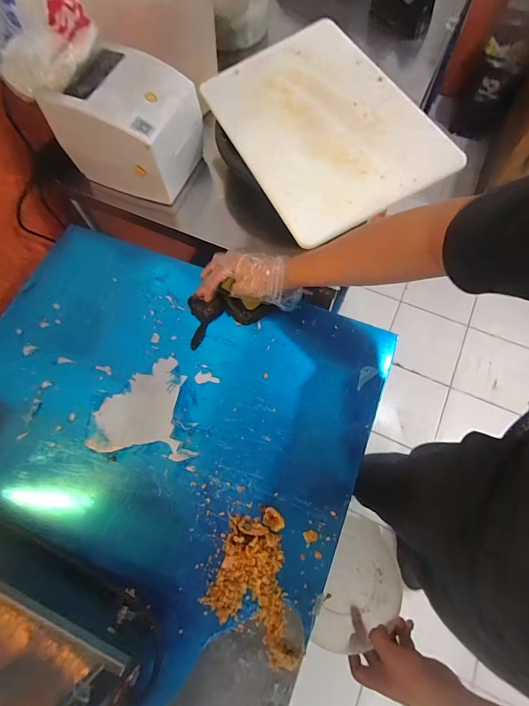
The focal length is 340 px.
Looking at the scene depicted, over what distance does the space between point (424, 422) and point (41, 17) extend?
1.553 m

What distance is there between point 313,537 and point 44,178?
856 mm

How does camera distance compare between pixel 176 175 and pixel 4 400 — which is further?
pixel 176 175

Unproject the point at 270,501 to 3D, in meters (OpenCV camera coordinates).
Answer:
(0.009, 0.211, 0.489)

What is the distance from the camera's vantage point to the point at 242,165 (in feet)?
2.040

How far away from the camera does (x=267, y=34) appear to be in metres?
0.886

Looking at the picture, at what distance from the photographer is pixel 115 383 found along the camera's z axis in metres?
0.562

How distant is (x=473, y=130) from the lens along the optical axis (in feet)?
6.366

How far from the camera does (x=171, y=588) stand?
465 mm

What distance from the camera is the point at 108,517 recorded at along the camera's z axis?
49.8cm

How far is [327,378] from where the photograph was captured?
0.560m

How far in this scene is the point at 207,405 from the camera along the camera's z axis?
54.4cm

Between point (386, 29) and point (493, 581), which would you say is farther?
point (386, 29)

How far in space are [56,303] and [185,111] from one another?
1.371ft

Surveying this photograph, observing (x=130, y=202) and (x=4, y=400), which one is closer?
(x=4, y=400)

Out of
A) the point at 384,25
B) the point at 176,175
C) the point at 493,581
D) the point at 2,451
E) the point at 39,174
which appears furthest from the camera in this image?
the point at 384,25

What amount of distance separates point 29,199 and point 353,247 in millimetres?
699

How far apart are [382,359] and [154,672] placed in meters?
0.515

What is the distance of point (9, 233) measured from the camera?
728 millimetres

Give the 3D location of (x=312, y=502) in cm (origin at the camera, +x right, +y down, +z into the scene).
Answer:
(6.8, 21.3, 49.2)

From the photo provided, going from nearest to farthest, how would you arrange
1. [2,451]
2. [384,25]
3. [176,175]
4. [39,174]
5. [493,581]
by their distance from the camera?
[493,581], [2,451], [176,175], [39,174], [384,25]

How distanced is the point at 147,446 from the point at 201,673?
0.290 meters

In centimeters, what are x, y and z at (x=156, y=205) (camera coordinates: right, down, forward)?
(-22.8, -31.1, 72.5)
